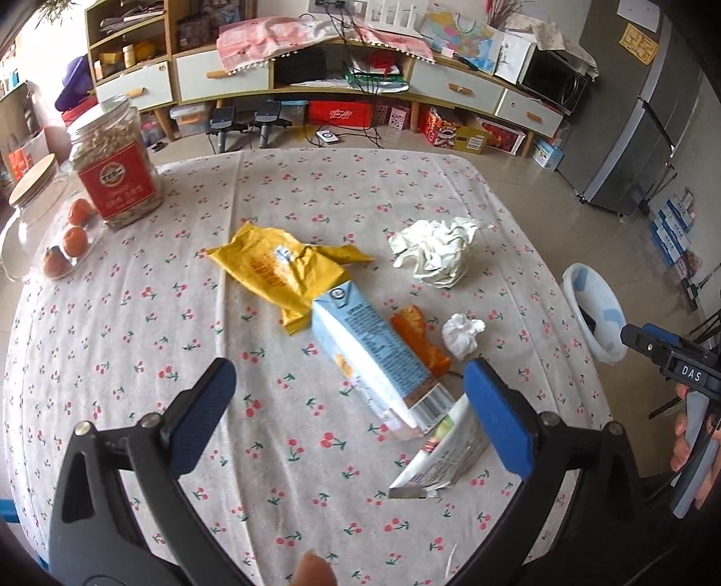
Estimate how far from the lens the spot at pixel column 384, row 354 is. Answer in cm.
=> Depth: 17.3 centimeters.
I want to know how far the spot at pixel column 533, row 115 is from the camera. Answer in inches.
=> Roughly 39.4 inches from the viewpoint.
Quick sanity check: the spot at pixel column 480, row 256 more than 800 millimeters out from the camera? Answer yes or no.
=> no
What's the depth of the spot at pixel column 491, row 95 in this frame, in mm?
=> That's 937 millimeters.
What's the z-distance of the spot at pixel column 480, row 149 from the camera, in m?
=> Estimated at 1.123 meters.
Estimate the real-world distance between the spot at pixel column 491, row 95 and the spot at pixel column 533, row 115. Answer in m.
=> Estimated: 0.306 meters.
